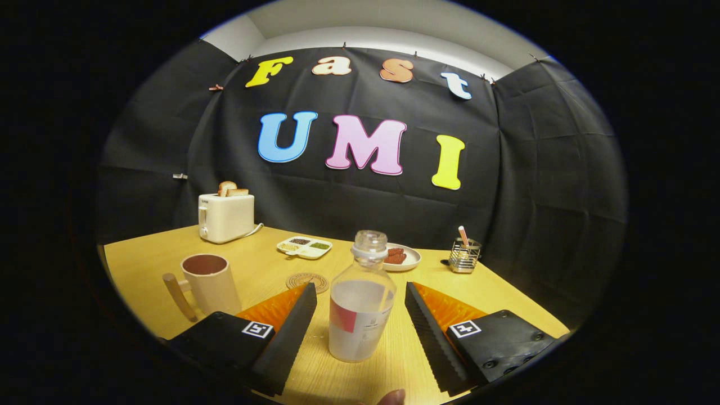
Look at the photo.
the uncapped bottle at pixel [361, 304]-to-counter at pixel [264, 270] depth gap:
9.0 inches
the surface at [467, 160] observed depth:
30.5 inches
depth reading for the surface at [461, 178]:
30.8 inches
the uncapped bottle at pixel [361, 304] / the surface at [454, 156] distance:
33.9 inches
the round coaster at pixel [306, 277] or the toaster at pixel [225, 217] farther away:
The toaster
